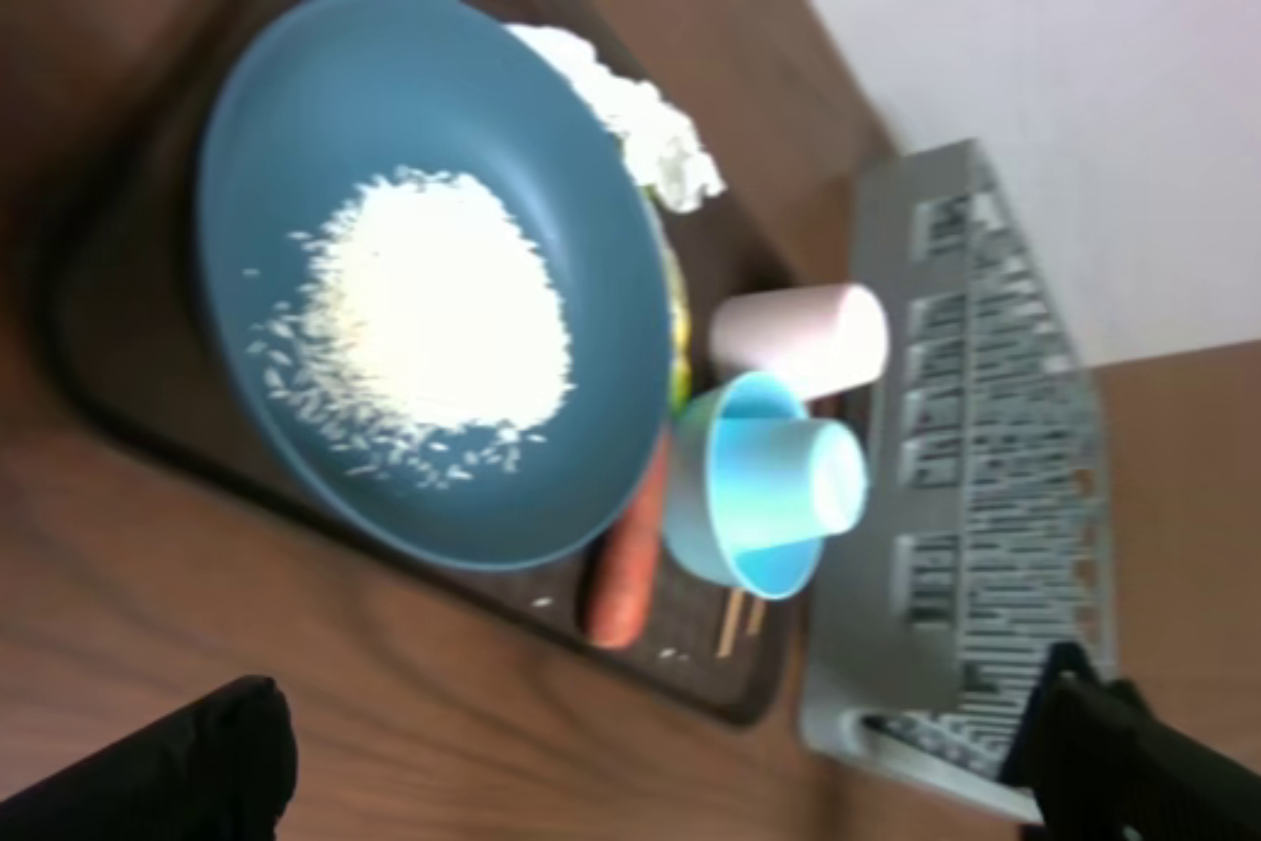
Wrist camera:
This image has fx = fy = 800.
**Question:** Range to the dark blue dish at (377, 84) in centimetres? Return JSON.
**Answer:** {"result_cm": 29.5}

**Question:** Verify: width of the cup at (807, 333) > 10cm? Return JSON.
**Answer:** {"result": false}

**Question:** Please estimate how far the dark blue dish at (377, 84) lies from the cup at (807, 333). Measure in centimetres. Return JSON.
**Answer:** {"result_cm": 24.9}

